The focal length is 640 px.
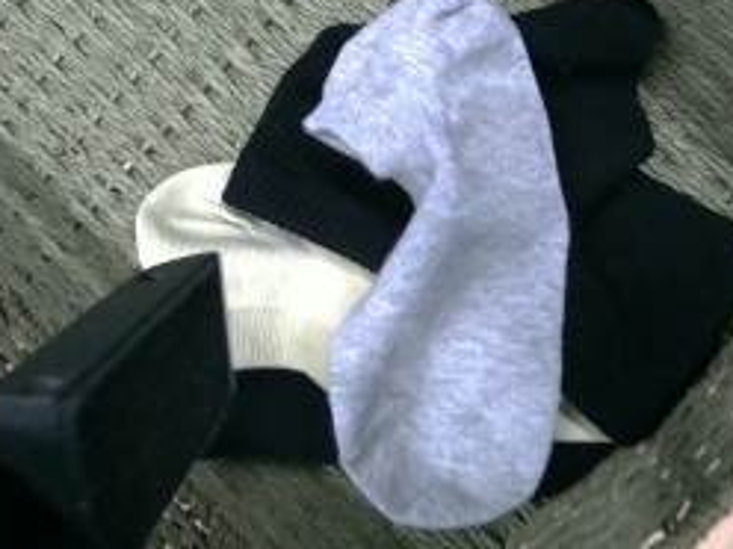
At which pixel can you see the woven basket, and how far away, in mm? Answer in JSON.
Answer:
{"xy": [19, 51], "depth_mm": 241}

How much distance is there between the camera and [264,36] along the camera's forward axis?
0.734 feet

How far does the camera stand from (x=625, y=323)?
0.18 metres

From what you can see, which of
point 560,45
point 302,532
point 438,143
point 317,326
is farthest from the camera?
point 302,532

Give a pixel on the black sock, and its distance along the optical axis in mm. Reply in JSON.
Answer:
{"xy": [669, 287], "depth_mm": 185}

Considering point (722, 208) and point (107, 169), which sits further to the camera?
point (107, 169)

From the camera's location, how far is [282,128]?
0.20 m

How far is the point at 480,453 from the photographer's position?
18.1 centimetres

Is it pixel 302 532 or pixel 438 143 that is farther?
pixel 302 532

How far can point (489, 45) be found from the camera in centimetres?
16.9

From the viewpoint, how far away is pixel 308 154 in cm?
20.3

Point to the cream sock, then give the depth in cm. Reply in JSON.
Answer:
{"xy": [255, 287], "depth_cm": 20.2}

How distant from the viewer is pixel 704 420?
0.17 metres

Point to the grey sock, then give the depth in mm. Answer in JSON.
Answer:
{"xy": [453, 258], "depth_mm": 165}

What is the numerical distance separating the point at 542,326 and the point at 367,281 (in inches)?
2.12

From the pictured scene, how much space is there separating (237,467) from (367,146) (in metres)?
0.13

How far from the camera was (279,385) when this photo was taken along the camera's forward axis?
0.679ft

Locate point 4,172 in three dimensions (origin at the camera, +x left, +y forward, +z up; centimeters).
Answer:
(12.7, 24.4, 3.7)

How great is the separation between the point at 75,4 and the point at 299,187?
0.371 ft

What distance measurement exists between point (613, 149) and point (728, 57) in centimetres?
5.6

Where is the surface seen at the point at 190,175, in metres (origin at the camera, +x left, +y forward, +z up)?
(0.056, 0.216, 0.032)
